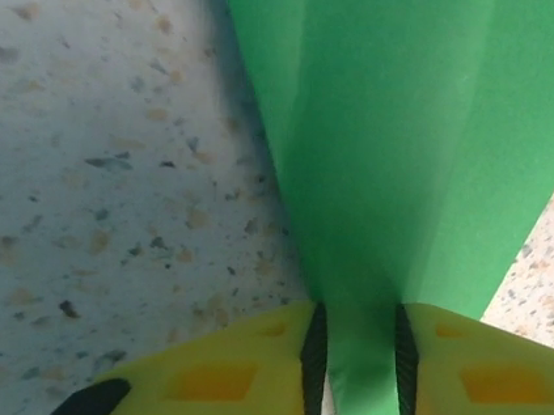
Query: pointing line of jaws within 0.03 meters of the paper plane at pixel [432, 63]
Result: no
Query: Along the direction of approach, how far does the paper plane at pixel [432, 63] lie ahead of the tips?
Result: 3.2 centimeters
